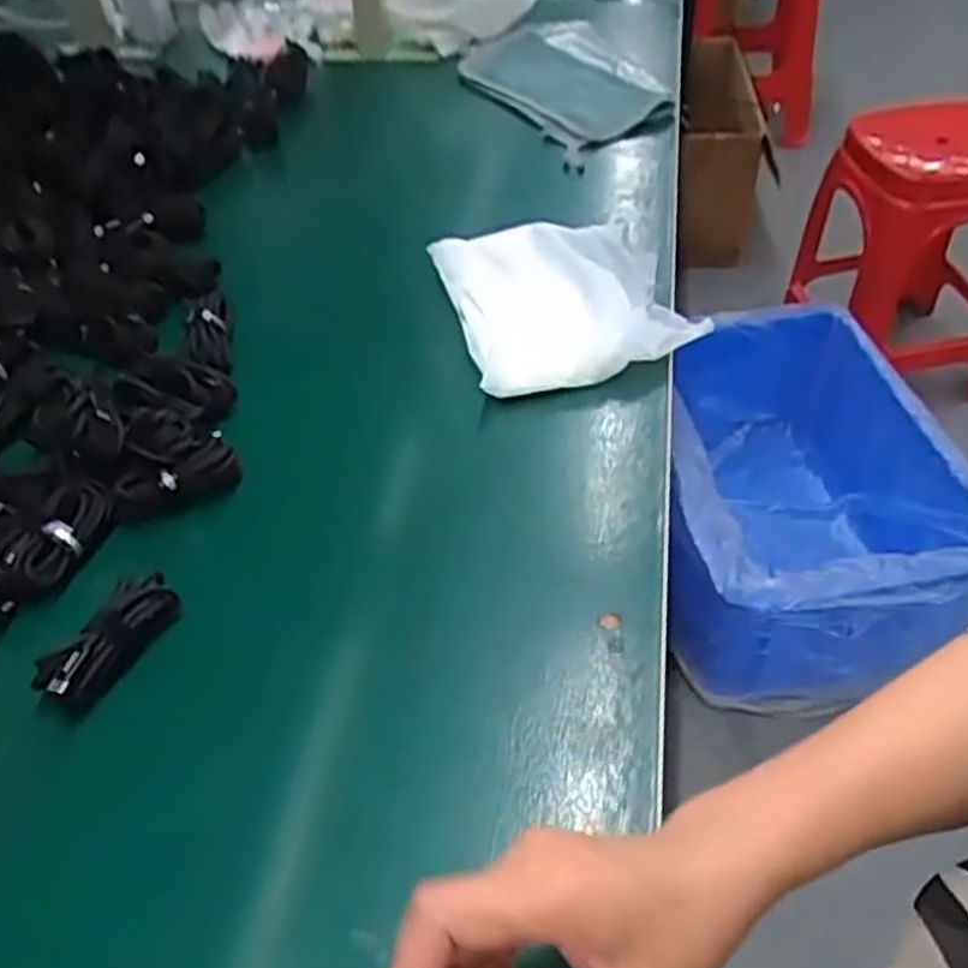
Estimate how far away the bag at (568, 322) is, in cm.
63.6
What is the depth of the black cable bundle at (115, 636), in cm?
45.9
